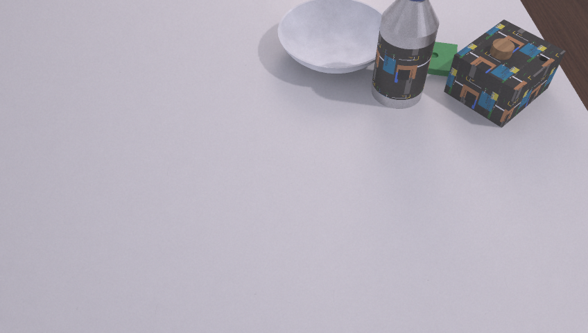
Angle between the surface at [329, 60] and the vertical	90 degrees
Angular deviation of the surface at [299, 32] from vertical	52 degrees
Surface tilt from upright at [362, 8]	27 degrees
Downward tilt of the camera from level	51 degrees
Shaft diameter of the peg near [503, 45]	2.5cm
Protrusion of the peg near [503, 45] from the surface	1.2cm
